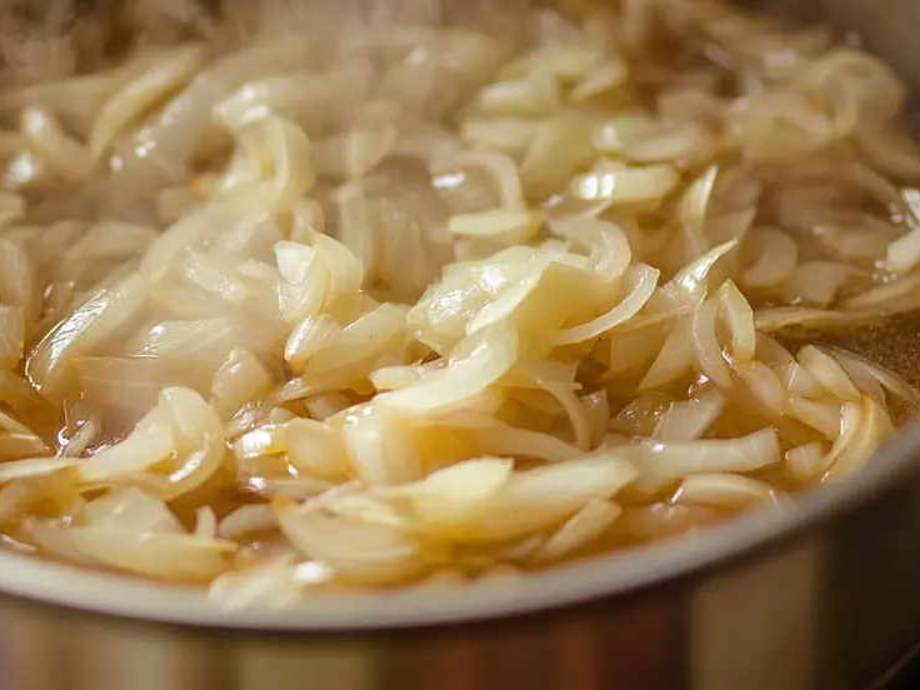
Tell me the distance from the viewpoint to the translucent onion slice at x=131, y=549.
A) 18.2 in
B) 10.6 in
A) 18.2 in
